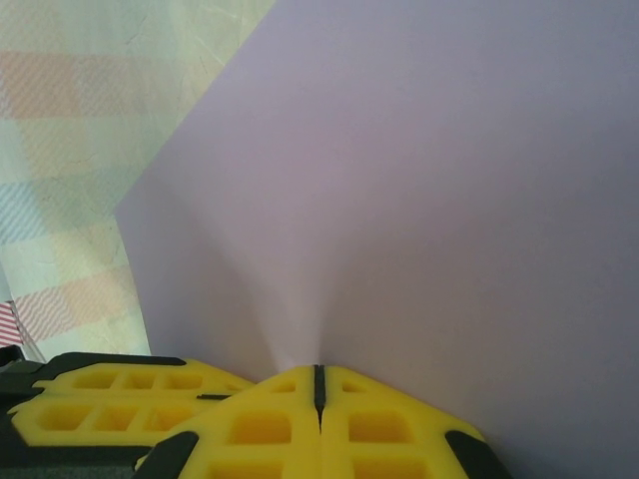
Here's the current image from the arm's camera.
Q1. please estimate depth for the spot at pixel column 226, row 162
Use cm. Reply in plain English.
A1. The distance between the lens and the spot at pixel column 226, row 162 is 10.0 cm.

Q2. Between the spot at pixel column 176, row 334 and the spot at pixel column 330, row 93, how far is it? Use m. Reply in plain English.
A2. From the spot at pixel column 330, row 93 to the spot at pixel column 176, row 334 it is 0.120 m.

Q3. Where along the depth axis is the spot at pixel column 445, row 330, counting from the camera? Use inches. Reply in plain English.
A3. The z-distance from the camera to the spot at pixel column 445, row 330 is 2.7 in.

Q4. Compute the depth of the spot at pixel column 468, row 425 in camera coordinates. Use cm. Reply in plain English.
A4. The spot at pixel column 468, row 425 lies at roughly 6.6 cm from the camera.

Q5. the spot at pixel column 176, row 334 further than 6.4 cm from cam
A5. yes

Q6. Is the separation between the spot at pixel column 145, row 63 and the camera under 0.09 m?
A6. no

